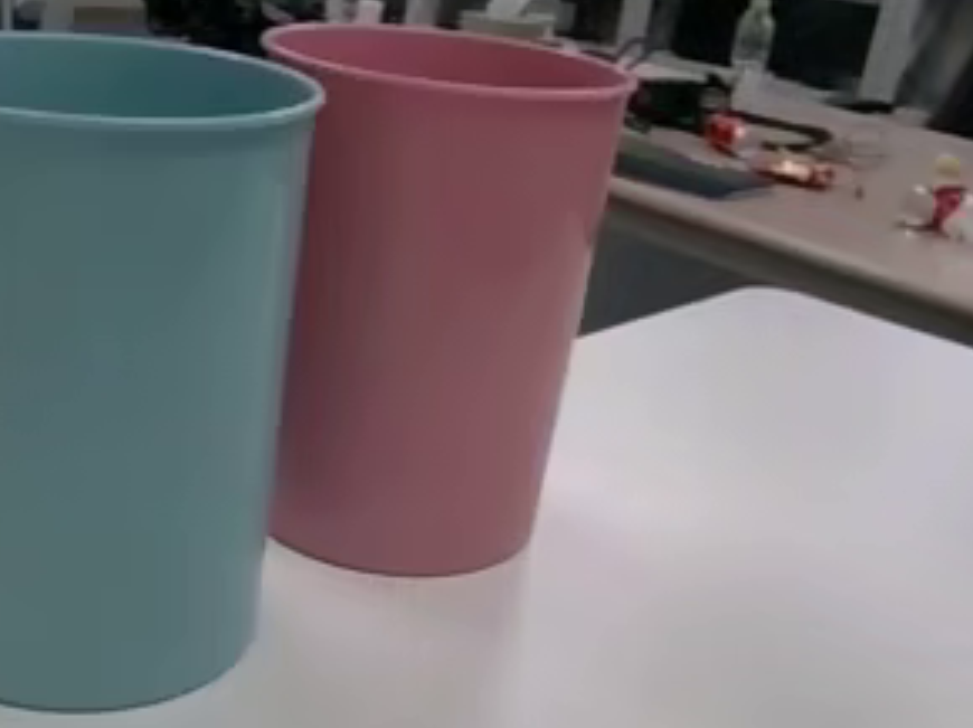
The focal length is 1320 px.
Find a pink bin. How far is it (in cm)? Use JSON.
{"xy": [447, 223], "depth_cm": 53.2}
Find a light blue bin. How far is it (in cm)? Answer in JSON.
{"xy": [82, 306], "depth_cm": 41.8}
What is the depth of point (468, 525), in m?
0.612
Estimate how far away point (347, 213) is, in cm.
53.9
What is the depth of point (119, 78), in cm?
53.3
